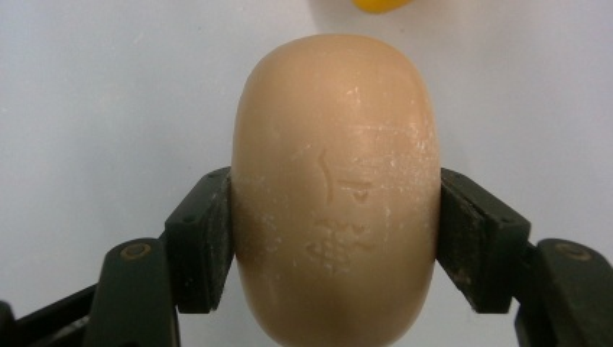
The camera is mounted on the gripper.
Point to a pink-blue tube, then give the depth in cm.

Can't see any pink-blue tube.

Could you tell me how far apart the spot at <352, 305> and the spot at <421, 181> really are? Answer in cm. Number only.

3.2

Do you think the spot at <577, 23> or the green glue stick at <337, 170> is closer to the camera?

No green glue stick in view.

